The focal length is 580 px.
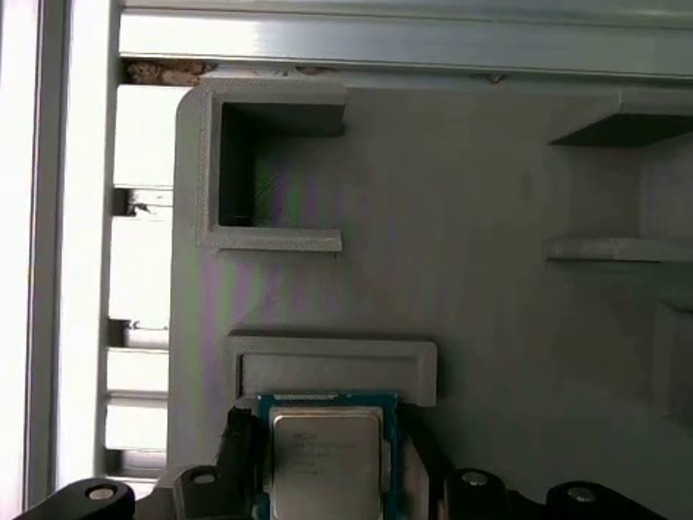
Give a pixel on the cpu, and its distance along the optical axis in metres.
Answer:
[329, 466], 0.155 metres

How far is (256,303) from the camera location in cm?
16.8

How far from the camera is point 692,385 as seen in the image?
16.3 centimetres

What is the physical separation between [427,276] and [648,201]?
0.066 metres

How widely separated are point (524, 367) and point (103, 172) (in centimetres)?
13.8

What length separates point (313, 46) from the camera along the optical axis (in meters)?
0.174

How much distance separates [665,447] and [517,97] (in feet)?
0.364

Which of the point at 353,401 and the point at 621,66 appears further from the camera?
the point at 621,66

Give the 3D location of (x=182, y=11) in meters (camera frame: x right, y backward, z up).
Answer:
(-0.050, -0.172, 0.076)

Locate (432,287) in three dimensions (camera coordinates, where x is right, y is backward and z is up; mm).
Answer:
(25, -171, -8)

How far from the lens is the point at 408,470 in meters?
0.141

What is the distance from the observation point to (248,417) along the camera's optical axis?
152 mm

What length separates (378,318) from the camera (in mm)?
170

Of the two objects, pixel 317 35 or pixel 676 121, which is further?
pixel 317 35

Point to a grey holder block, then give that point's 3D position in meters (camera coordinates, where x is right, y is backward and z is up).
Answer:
[496,315], at (0.043, -0.172, -0.016)

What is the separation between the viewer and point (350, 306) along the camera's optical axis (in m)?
0.170

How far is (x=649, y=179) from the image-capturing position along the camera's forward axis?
6.69 inches

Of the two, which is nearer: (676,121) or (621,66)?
(676,121)

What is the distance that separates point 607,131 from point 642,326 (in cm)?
6.0
